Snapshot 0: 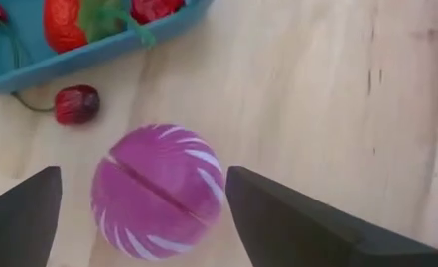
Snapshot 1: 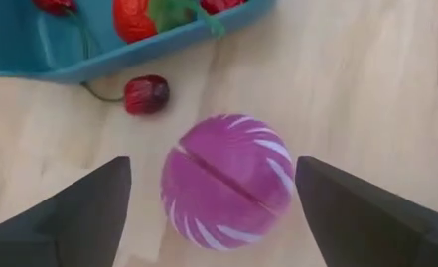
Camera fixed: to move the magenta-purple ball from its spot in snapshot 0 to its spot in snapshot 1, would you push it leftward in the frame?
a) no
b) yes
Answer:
a
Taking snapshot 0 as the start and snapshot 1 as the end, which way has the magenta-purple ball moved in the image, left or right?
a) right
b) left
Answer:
a
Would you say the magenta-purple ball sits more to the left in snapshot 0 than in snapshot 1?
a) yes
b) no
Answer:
a
